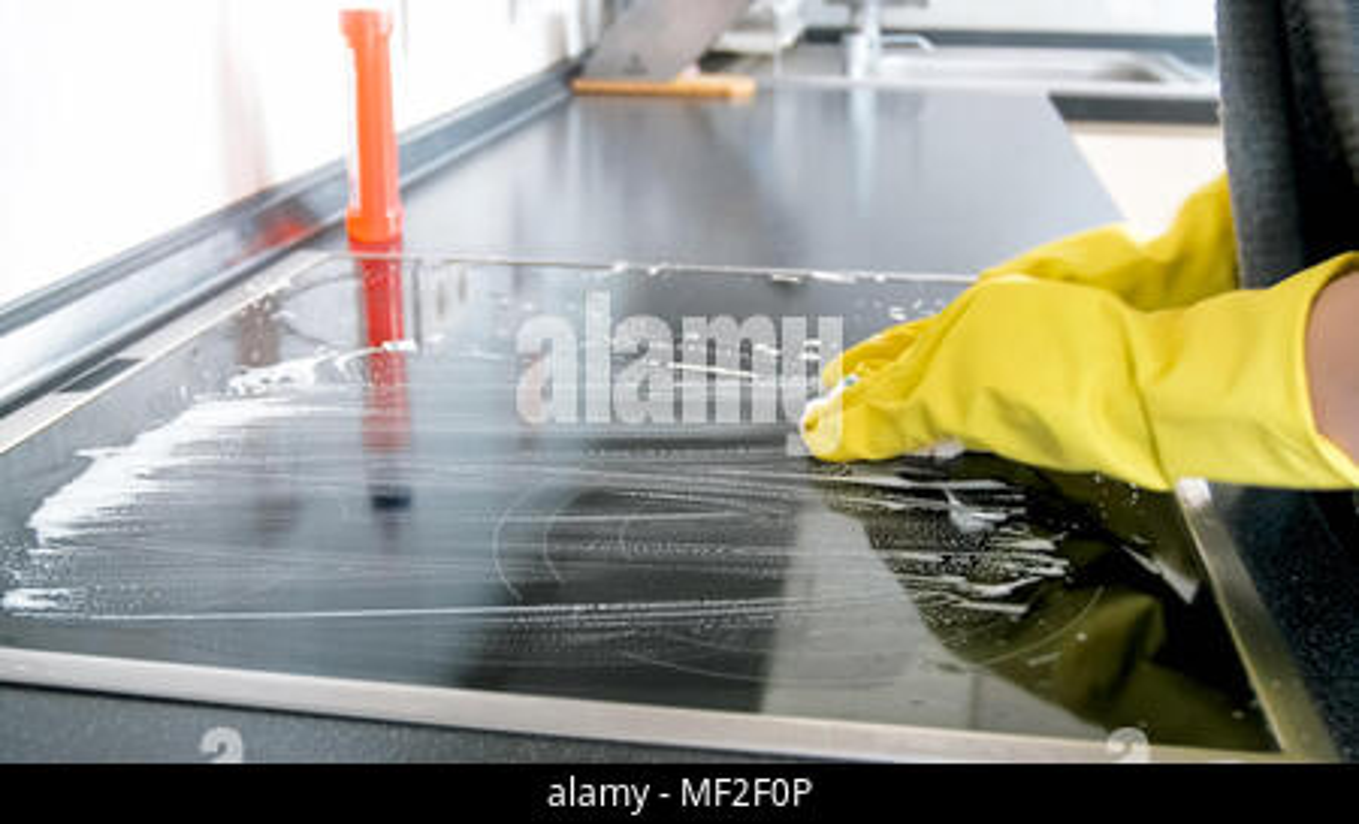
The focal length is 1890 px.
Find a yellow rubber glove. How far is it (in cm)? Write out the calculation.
Position in the image: (1106, 270)
Endpoints: (832, 363), (1233, 233)
Size in the image = sqrt((1233 - 832)**2 + (363 - 233)**2) = 422 px
Physical size ~ 22.9 cm
Distance from the camera = focal length * physical size / size in the image = 1890 * 22.9 / 422 = 102.6 cm
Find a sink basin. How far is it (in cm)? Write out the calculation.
Position in the image: (1034, 67)
Endpoints: (877, 64), (1200, 76)
Size in the image = sqrt((1200 - 877)**2 + (76 - 64)**2) = 323 px
Physical size ~ 43.2 cm
Distance from the camera = focal length * physical size / size in the image = 1890 * 43.2 / 323 = 252.8 cm
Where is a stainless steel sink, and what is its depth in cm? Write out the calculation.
Position in the image: (989, 70)
Endpoints: (729, 64), (1212, 76)
Size in the image = sqrt((1212 - 729)**2 + (76 - 64)**2) = 483 px
Physical size ~ 64.0 cm
Distance from the camera = focal length * physical size / size in the image = 1890 * 64.0 / 483 = 250.4 cm
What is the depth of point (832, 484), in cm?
93.1
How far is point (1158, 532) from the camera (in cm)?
89.3
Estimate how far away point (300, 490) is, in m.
0.916
